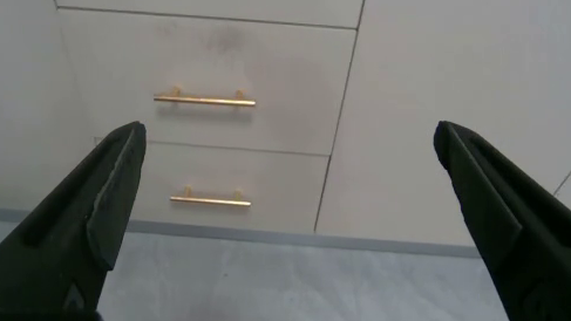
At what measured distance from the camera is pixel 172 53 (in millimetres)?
525

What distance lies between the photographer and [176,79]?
55.5cm

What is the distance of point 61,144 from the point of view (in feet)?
2.149

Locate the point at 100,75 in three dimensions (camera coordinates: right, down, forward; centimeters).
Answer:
(-27.8, -12.7, 55.3)

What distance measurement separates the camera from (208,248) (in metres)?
0.805

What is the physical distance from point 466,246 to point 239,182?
1.710 ft

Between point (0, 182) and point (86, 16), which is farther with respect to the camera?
point (0, 182)

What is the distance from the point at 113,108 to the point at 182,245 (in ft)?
1.120

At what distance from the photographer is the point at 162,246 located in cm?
80.0

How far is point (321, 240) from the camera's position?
84.4cm

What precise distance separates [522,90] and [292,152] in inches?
13.87

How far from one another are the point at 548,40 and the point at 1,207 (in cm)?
102.5

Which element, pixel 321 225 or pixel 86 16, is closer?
pixel 86 16

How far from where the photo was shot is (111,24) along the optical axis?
0.496m

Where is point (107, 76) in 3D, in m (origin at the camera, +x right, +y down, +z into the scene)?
(-0.267, -0.126, 0.554)

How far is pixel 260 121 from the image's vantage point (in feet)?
1.983

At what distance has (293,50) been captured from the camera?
0.521m

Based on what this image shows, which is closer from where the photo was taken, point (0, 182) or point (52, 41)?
point (52, 41)

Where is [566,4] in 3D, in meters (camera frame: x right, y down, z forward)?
(0.345, -0.193, 0.479)

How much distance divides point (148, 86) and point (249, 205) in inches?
11.81

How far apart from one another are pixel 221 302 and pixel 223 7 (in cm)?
53.1
